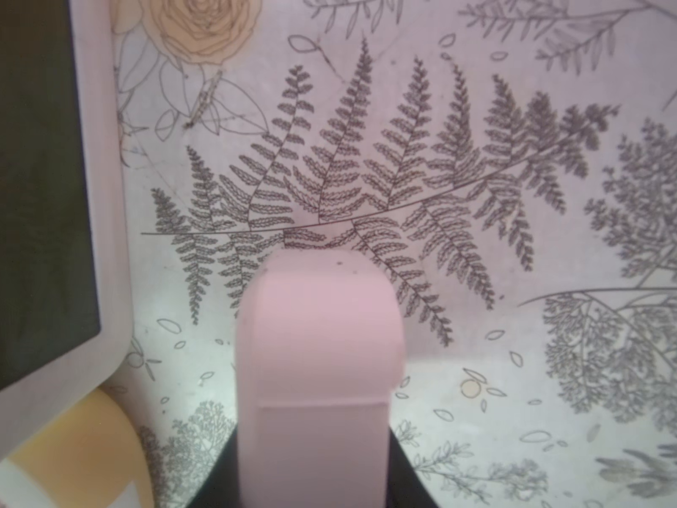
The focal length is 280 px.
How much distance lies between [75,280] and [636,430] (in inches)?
8.03

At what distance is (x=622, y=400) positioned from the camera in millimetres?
117

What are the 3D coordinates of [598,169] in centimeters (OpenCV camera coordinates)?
(8.6, -2.6, 10.3)

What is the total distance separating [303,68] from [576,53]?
0.286 ft

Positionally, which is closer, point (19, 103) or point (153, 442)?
point (19, 103)

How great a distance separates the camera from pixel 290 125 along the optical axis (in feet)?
0.314

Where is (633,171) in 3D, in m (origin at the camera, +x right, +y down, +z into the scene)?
(0.097, -0.026, 0.103)

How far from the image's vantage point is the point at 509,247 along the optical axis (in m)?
0.106

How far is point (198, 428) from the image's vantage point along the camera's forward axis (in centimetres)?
11.4

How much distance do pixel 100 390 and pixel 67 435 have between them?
1.6 cm

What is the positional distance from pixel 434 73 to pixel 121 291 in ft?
0.427

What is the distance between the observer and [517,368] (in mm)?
114

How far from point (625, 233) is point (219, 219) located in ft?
0.463

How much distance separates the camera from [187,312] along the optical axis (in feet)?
0.346

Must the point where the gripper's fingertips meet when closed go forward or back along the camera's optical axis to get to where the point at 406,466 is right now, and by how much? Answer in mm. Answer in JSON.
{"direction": "back", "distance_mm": 18}

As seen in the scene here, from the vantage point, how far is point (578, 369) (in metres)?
0.115

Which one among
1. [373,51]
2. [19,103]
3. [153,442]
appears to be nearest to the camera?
[19,103]

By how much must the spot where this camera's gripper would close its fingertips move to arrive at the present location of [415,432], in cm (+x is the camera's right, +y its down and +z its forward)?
(2.8, -0.6, -1.9)

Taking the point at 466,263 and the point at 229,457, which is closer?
the point at 229,457

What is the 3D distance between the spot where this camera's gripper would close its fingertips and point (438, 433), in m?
0.054

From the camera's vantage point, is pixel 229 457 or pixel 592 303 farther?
pixel 592 303

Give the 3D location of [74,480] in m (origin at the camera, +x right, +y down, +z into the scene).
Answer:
(-0.082, 0.066, 0.082)

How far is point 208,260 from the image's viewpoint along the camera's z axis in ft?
0.336

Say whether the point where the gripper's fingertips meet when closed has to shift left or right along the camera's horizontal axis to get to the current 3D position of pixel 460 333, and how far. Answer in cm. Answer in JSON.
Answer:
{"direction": "right", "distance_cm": 5.3}

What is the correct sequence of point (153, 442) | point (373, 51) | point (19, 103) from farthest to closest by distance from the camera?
point (153, 442) > point (373, 51) > point (19, 103)

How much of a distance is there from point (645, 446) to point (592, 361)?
0.132 feet

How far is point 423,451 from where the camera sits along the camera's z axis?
71 mm
